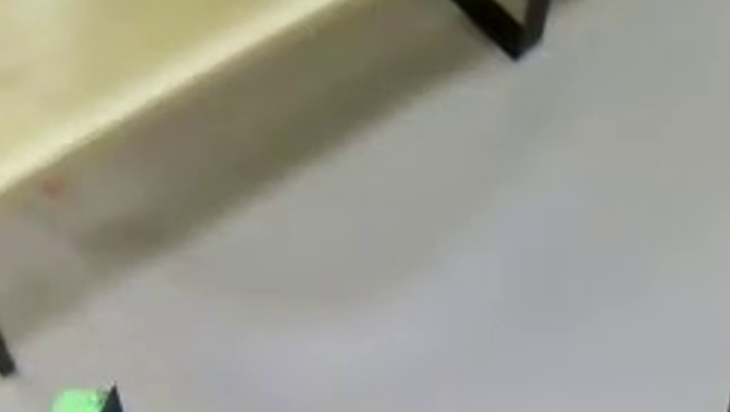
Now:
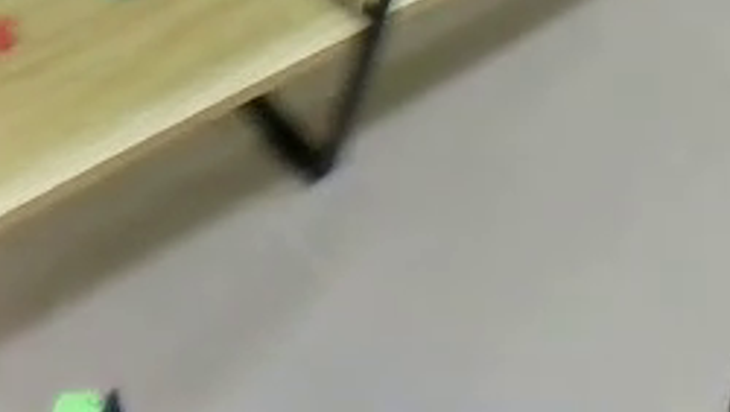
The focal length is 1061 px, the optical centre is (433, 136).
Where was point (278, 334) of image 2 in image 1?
[478, 210]
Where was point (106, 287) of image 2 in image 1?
[302, 169]
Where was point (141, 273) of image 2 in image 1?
[337, 153]
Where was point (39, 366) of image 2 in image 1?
[234, 248]
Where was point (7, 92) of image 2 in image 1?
out of view
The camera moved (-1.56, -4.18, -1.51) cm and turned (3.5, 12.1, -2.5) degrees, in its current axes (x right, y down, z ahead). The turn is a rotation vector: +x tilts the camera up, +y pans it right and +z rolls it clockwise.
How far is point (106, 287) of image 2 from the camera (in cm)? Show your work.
In image 1: (302, 169)
Lens distortion: too large to triangulate
Estimated depth ≈ 65.4 cm
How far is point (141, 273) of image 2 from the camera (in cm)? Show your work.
In image 1: (337, 153)
Lens distortion: too large to triangulate
Estimated depth ≈ 66.7 cm
